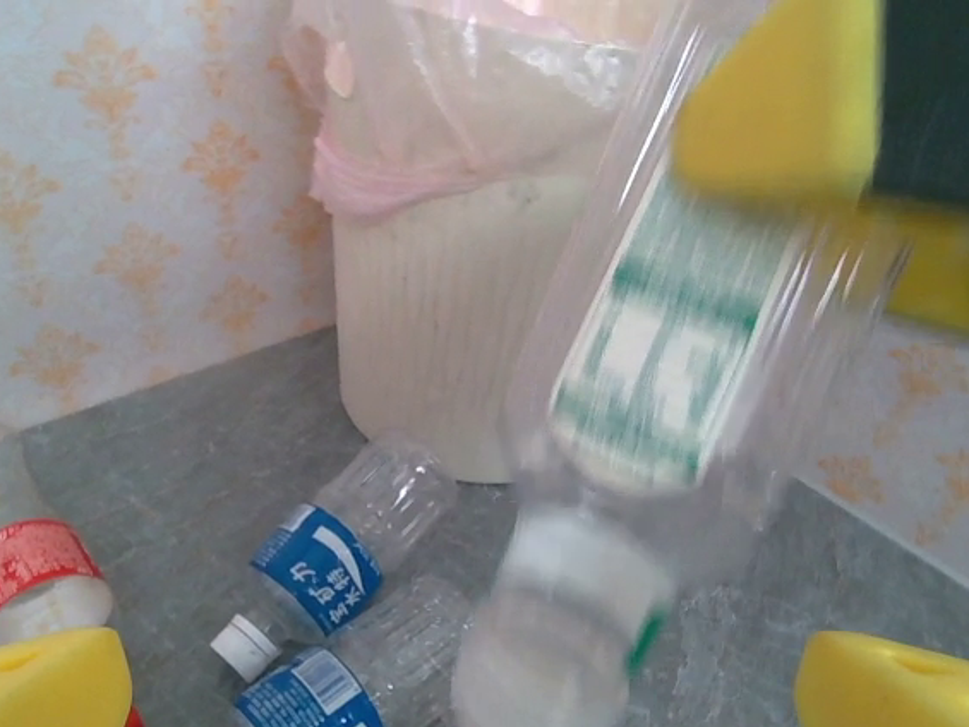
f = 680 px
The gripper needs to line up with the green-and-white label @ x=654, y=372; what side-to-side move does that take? Right: 3.4 cm
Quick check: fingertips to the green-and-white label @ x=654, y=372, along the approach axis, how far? Roughly 4.3 cm
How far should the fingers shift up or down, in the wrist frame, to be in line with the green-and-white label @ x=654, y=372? Up: 2.6 cm
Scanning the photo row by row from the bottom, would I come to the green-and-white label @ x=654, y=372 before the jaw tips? No
